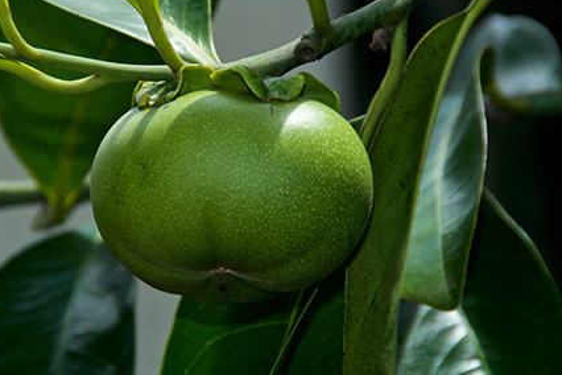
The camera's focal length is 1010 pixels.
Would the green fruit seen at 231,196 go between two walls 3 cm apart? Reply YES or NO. NO
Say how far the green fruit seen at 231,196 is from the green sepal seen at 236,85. 3.2 cm
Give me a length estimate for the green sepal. 4.9 cm
